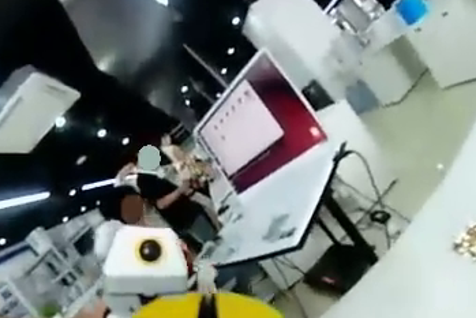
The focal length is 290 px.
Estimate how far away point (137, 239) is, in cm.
24.6
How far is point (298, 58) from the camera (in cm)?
433.1
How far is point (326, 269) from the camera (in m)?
1.654
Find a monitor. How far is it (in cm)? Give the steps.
Position in the image: (261, 124)
Edge pixels: (228, 88), (285, 164)
Size in pixels = √((285 − 228)² + (164 − 88)²) = 95 px
Actual size ≈ 22.2 cm
Distance = focal length × actual size ÷ size in pixels = 290 × 22.2 ÷ 95 = 67.8 cm
